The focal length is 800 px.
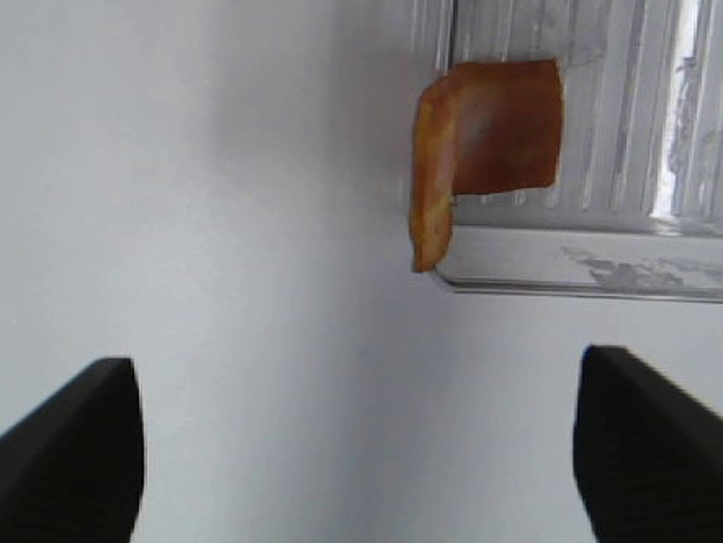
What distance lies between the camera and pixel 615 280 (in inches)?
9.39

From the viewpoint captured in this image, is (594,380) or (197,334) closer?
(594,380)

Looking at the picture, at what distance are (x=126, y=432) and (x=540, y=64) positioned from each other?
0.19 metres

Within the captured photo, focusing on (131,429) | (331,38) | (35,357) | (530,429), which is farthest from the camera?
(530,429)

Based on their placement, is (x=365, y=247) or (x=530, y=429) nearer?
(x=365, y=247)

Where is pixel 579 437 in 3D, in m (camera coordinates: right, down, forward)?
(0.032, 0.024, 0.122)

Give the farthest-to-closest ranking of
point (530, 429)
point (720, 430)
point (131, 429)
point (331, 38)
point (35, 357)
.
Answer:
point (530, 429)
point (35, 357)
point (331, 38)
point (131, 429)
point (720, 430)

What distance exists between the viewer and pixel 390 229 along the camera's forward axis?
272 millimetres

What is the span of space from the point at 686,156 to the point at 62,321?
21.6 centimetres

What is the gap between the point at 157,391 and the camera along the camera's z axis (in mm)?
281

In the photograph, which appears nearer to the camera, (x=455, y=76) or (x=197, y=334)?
(x=455, y=76)

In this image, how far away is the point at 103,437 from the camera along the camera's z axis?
10.5 cm

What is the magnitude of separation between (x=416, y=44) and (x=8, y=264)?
15.0 centimetres

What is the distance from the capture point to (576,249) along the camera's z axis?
0.28m

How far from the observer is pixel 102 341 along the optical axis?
0.27 meters

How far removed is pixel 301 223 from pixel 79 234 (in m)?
0.07

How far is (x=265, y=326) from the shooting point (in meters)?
0.28

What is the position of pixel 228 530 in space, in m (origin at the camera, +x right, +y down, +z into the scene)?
(-0.047, 0.092, 0.298)

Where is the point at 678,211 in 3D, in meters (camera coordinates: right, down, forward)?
(0.109, -0.021, 0.280)

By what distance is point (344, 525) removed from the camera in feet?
0.99

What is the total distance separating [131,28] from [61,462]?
7.29 inches

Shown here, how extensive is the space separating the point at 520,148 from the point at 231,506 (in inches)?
6.33

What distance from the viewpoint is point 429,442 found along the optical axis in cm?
29.7
